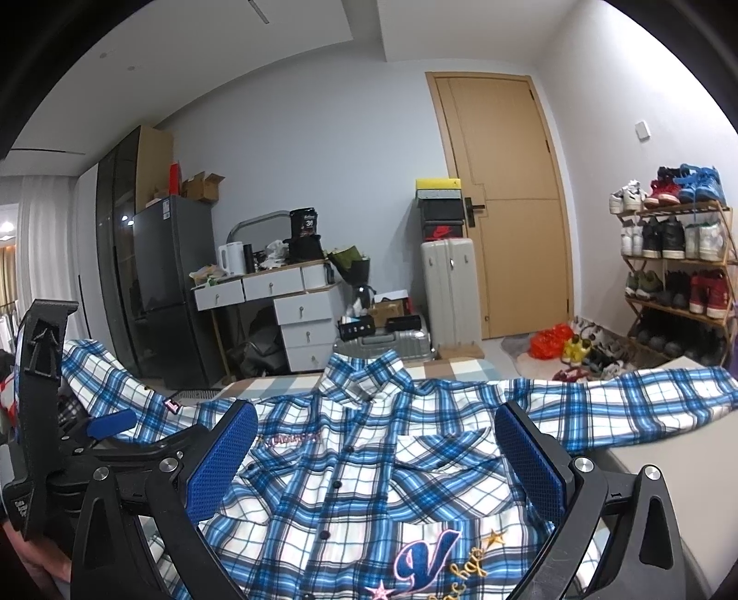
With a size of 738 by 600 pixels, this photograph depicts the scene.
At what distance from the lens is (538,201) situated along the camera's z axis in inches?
69.87

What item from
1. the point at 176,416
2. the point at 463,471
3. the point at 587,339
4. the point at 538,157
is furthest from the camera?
the point at 538,157

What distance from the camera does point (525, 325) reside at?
2.01 metres

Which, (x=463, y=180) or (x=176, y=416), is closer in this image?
(x=176, y=416)

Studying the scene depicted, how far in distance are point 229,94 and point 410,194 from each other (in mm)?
1904

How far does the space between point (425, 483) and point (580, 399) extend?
0.23m

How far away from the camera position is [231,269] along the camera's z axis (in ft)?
5.07

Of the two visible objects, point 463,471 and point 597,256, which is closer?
point 463,471

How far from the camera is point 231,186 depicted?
74.23 inches

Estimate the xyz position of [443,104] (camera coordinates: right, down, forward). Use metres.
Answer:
(0.506, -1.602, 1.651)

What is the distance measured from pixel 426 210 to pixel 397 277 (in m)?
0.58

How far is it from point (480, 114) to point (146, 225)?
258.6 centimetres

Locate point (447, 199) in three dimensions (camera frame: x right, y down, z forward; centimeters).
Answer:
(40.2, -67.1, 147.8)

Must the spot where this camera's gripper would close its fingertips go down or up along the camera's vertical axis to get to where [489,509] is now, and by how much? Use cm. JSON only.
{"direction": "down", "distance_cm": 15.4}

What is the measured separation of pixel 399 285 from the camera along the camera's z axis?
78.35 inches

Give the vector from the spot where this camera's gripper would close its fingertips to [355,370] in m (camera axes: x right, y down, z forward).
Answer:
(-0.040, 0.062, 0.410)

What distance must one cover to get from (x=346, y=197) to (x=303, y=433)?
178.1 centimetres

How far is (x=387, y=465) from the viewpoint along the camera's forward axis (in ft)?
1.05

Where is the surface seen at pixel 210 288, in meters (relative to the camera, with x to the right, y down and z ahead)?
(-1.026, -0.184, 1.542)

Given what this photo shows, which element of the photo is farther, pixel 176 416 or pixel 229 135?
pixel 229 135

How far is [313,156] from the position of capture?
181.2 centimetres

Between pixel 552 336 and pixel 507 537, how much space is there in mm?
1651

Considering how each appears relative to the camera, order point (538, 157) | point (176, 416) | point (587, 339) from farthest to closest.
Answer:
point (538, 157) > point (587, 339) > point (176, 416)

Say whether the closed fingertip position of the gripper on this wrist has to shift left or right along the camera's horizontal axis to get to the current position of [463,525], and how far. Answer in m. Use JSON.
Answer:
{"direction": "right", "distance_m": 0.081}

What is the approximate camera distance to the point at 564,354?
138.1 cm

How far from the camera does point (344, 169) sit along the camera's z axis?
1824mm

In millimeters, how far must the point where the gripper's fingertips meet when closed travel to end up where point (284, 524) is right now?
224
